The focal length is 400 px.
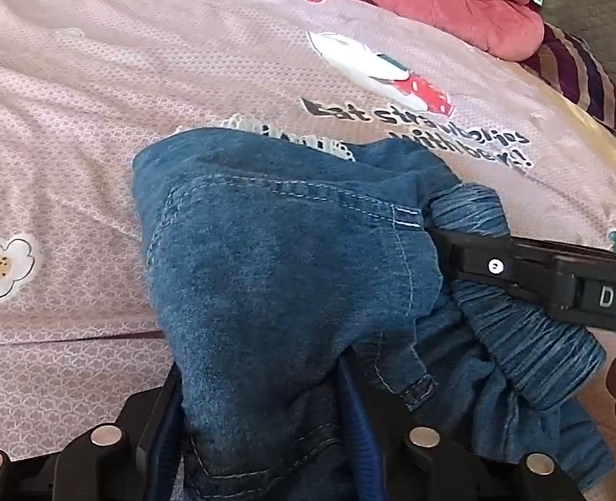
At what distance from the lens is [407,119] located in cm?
31.8

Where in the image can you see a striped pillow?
(582, 70)

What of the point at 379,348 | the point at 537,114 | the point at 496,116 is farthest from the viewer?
the point at 537,114

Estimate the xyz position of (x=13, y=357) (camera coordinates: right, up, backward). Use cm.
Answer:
(-10.2, -3.7, -10.9)

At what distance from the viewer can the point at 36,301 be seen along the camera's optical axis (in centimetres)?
12.7

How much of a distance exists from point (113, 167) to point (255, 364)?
14.1 cm

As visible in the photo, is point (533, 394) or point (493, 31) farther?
point (493, 31)

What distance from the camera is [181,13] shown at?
1.098 feet

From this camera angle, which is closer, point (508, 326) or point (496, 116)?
point (508, 326)

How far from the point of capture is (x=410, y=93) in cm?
36.1

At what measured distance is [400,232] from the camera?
5.27 inches

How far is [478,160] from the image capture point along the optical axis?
0.318 metres

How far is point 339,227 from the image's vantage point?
0.414ft

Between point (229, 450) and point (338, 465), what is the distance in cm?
3.1

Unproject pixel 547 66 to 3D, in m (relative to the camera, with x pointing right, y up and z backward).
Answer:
(0.678, 0.507, -0.890)

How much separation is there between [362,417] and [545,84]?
3.538ft

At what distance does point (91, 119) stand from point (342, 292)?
0.588 feet

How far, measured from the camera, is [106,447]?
0.214ft

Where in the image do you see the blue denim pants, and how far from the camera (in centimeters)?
(281, 273), 11.0 centimeters
